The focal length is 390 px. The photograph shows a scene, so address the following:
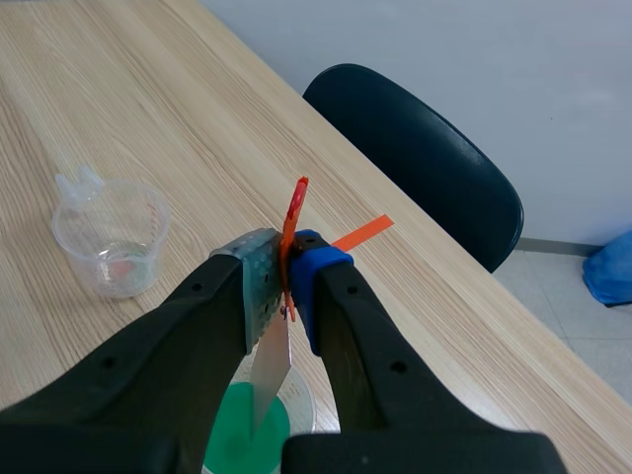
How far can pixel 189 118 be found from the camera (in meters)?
0.563

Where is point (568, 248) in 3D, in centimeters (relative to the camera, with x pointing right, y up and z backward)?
(107.1, -5.9, -166.4)

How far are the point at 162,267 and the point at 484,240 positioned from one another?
425 millimetres

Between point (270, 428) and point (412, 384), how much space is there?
0.299 metres

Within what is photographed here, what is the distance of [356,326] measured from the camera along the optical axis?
0.245 ft

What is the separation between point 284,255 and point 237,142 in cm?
47.0

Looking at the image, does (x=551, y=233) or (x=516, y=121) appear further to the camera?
(x=551, y=233)

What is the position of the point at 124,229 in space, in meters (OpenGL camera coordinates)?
(-0.217, 0.006, -0.424)

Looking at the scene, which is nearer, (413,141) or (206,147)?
(206,147)

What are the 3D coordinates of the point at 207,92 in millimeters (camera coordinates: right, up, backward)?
(-181, 226, -610)

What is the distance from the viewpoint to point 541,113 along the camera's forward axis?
1079 mm

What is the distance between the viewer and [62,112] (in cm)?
50.5

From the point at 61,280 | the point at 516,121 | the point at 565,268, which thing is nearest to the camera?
the point at 61,280

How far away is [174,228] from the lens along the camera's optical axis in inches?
17.42

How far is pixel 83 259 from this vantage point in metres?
0.307

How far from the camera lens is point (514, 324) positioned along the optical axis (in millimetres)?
487

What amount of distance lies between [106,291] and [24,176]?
0.192m

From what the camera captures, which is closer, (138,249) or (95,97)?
(138,249)

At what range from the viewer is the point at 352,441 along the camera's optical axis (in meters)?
0.043

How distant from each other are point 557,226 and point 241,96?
55.50 inches

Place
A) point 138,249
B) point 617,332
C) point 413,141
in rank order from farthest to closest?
point 617,332
point 413,141
point 138,249

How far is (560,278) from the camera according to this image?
5.320 feet

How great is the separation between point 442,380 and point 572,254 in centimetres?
162.7
